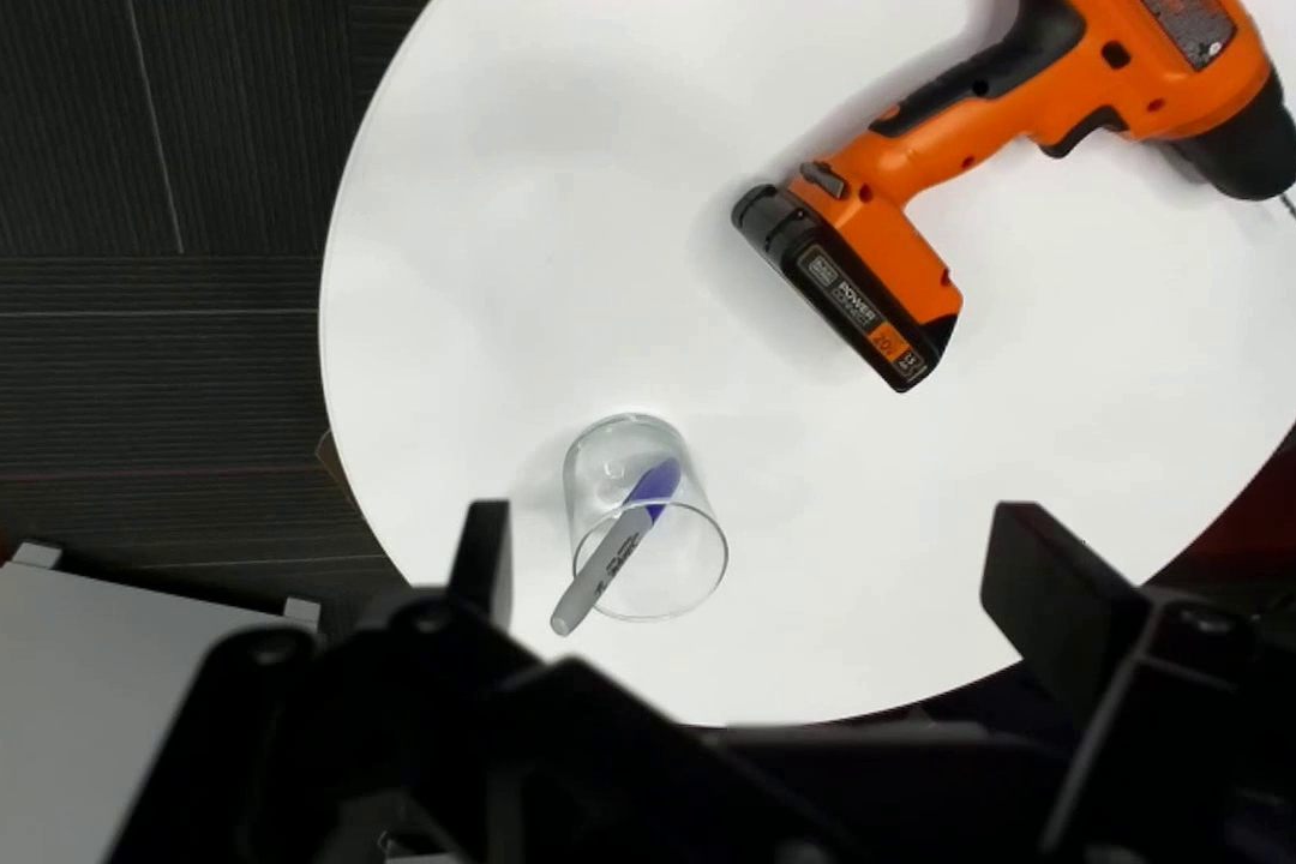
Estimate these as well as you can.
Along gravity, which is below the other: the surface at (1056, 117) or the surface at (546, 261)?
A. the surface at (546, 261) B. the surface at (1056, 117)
A. the surface at (546, 261)

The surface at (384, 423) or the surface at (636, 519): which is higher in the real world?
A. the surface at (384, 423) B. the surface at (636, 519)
B. the surface at (636, 519)

